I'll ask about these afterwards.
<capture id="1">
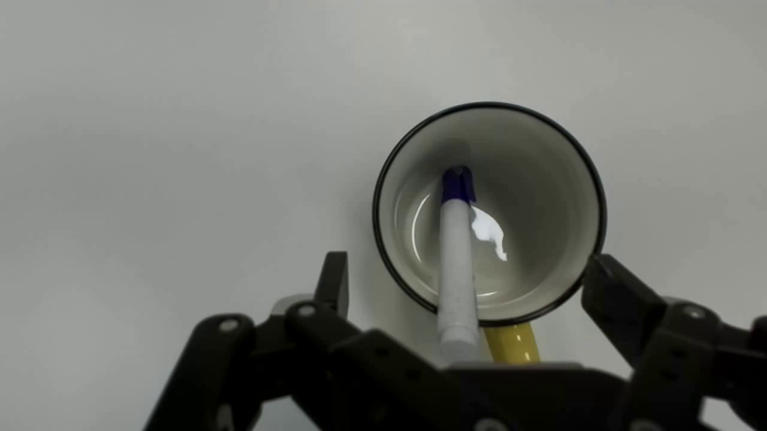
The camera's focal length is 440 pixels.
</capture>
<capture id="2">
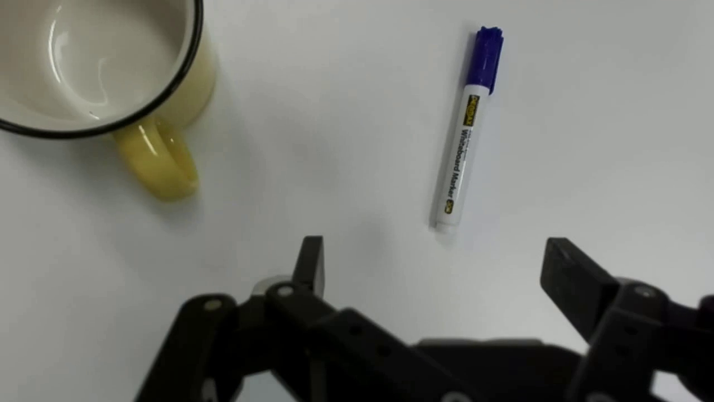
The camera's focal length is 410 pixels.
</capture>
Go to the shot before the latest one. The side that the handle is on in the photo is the right.
